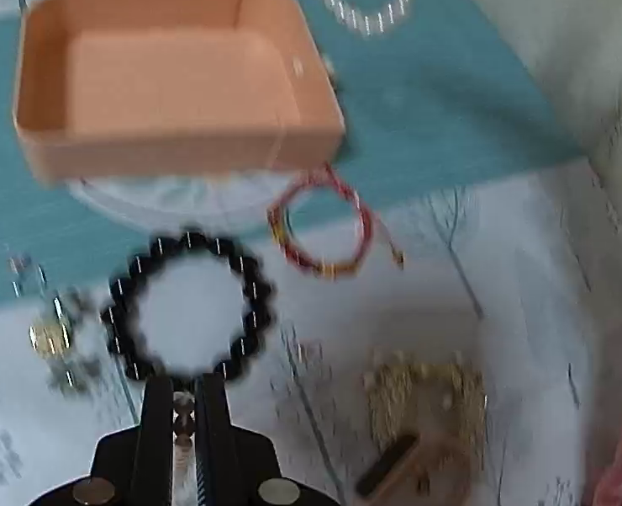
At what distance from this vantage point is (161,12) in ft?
1.039

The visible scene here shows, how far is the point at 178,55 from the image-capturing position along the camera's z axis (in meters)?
0.330

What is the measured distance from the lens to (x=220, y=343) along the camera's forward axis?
261 millimetres

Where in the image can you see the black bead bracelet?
[189,305]

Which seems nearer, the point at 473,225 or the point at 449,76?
the point at 473,225

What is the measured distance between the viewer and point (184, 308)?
26.3 centimetres

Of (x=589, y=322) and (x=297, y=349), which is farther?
(x=589, y=322)

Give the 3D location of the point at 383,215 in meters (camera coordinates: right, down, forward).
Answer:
(0.047, -0.023, 0.326)

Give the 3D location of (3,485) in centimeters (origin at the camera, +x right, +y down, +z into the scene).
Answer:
(-14.0, 11.4, 19.7)

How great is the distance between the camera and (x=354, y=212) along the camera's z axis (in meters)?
0.319

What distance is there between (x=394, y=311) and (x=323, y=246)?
0.187 ft

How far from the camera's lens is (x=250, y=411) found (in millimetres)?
252

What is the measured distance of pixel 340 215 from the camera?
31.6 cm

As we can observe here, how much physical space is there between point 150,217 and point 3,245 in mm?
84

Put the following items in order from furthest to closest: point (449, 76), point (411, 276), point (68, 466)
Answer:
point (449, 76), point (411, 276), point (68, 466)

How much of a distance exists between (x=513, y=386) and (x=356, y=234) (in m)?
0.142

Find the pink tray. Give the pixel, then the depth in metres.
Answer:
[176,86], 0.318 metres

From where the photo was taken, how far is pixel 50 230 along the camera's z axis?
255mm

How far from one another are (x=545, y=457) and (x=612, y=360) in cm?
10.5
